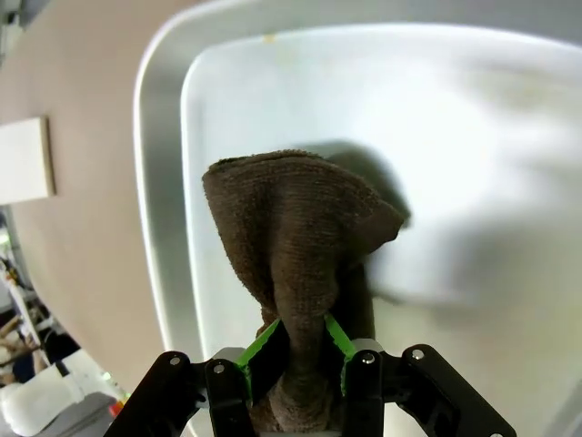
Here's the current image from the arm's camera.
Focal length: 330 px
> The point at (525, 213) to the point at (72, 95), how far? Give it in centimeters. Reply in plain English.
The point at (525, 213) and the point at (72, 95) are 38.9 centimeters apart.
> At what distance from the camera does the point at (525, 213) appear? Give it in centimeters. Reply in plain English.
The distance between the lens and the point at (525, 213) is 10.7 centimeters.
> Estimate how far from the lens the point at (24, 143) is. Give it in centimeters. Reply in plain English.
The point at (24, 143) is at a depth of 32.5 centimeters.
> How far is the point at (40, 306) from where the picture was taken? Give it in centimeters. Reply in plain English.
The depth at the point at (40, 306) is 191.9 centimeters.
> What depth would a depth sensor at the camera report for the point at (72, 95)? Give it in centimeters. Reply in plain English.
From the viewpoint of this photo, the point at (72, 95) is 27.9 centimeters away.
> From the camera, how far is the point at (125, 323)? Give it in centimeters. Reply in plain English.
From the viewpoint of this photo, the point at (125, 323) is 34.4 centimeters away.
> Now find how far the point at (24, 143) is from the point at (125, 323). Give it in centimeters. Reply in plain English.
Measured point to point, the point at (125, 323) and the point at (24, 143) are 27.2 centimeters apart.
